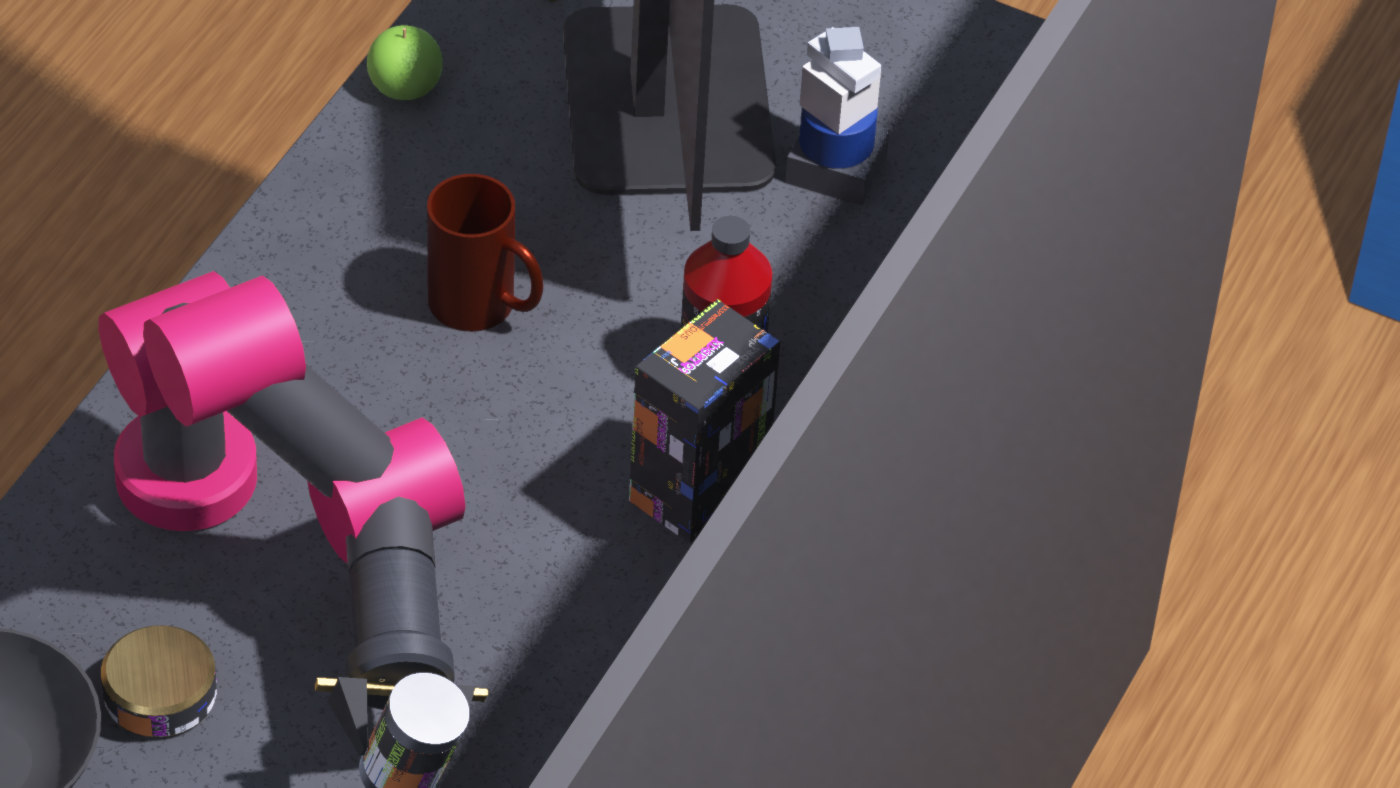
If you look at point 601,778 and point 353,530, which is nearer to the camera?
point 601,778

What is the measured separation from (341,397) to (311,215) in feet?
1.351

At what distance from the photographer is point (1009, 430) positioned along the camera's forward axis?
3.320 metres

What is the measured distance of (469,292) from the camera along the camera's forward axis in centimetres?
347.0

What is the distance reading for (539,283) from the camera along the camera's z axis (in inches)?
135.83

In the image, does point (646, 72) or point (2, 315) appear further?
point (2, 315)

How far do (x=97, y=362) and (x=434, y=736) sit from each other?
1544mm

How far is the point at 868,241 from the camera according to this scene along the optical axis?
3.591 meters

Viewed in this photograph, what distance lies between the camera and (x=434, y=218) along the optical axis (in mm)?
3433

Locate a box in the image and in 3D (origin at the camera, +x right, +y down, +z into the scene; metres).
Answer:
[700, 416], at (0.000, 0.017, 3.257)

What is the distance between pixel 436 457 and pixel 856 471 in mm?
430

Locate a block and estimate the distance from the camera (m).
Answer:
[844, 44], 3.528 m

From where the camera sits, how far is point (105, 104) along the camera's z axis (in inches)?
187.51

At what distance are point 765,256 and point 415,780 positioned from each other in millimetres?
565

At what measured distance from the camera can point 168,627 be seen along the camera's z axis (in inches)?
127.88

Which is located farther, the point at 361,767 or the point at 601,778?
the point at 361,767

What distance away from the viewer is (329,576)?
3332 millimetres

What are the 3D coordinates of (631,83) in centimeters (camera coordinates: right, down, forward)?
(-5.9, -26.5, 368.7)

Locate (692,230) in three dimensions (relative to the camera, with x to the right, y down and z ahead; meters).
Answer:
(-0.006, -0.130, 3.445)
